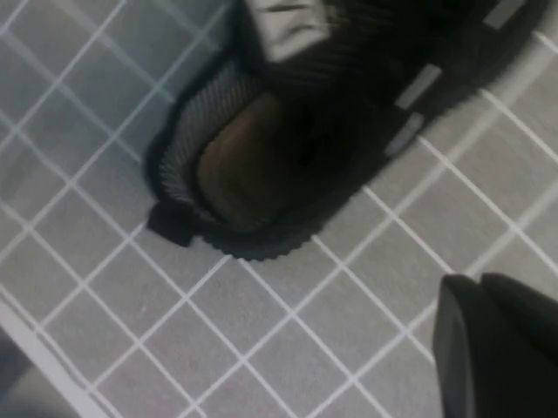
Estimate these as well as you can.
the depth at the point at [459, 298] in centimeters?
=> 10.5
what depth is the point at [133, 156] at
Measure in centimeters.
=> 30.5
Estimate depth: the point at [534, 107]. Measure in centimeters.
=> 27.2
Is distance camera to the point at [455, 223] smaller than 10 centimeters? Answer yes or no.
=> No.
How far away does the point at [243, 299] sit from the point where this was shot in centimeters?
=> 29.7
How far do you reckon the point at [534, 107] is from the point at [498, 367] in centimeters?
=> 23.5
How far is the point at [498, 367] from me, looking through this camera in centimeters?
=> 7.5
